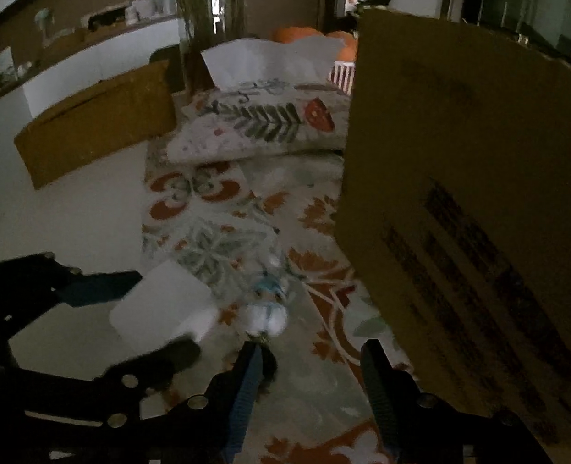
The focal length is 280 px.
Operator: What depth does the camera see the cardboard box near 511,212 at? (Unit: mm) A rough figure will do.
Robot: 59 mm.
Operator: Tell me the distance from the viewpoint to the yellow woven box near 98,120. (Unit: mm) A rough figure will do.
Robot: 298 mm.
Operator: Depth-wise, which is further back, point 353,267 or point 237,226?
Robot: Point 237,226.
